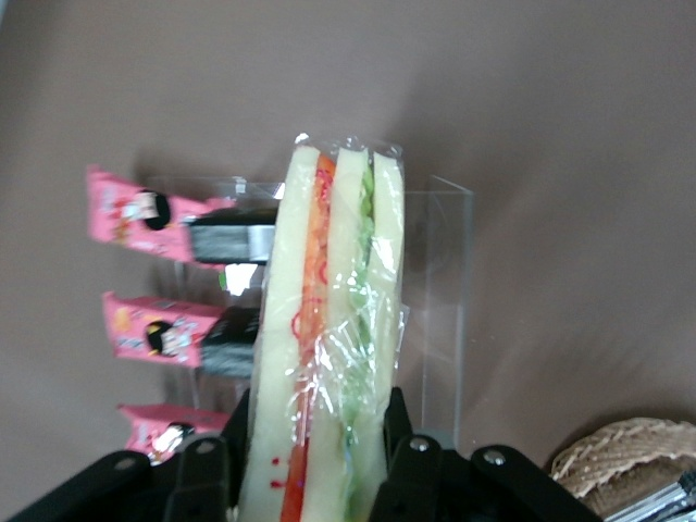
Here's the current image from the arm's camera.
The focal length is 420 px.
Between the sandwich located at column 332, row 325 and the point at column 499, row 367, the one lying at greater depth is the point at column 499, row 367.
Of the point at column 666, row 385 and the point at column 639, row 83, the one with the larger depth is the point at column 666, row 385.
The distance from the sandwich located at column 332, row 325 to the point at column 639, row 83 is 34 centimeters.
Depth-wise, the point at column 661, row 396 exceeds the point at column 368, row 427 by 26 centimeters.
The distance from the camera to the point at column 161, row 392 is 44 centimeters.
